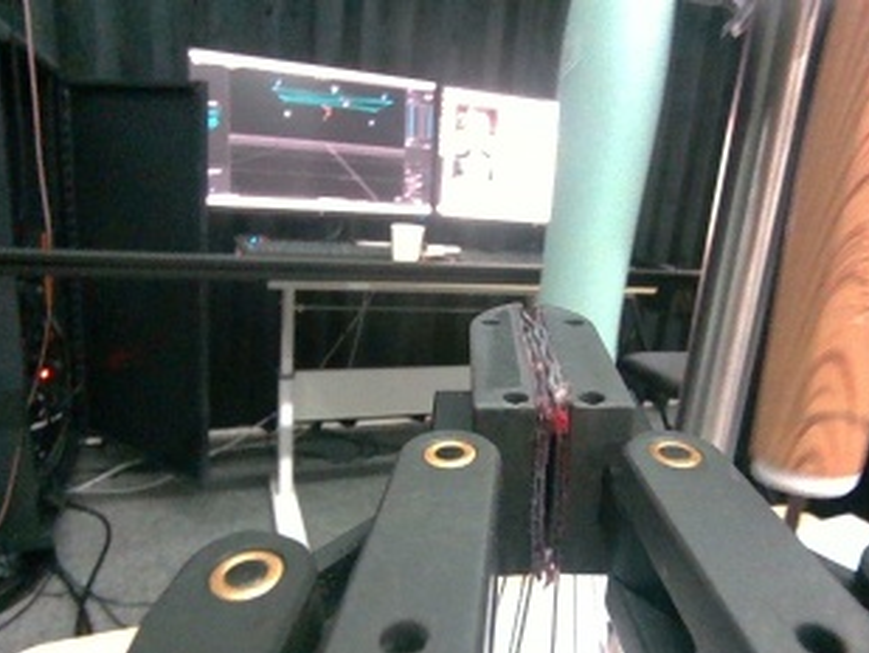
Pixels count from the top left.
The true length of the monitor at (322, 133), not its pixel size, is 54 centimeters.
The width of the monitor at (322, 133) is 33 centimeters.
